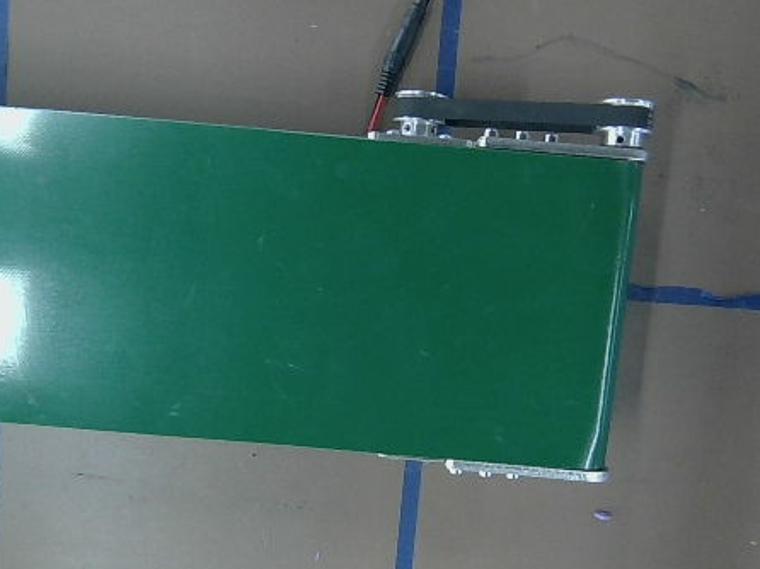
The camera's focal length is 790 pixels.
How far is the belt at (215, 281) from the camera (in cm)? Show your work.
Physical span ≈ 14.7 cm
Edges: (203, 436), (228, 129)
Span in the image = √((228 − 203)² + (436 − 129)²) = 308 px
Distance = focal length × physical span / span in the image = 790 × 14.7 / 308 = 37.7 cm
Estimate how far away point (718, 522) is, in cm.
46.5
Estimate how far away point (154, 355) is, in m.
0.381
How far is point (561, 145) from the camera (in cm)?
36.9
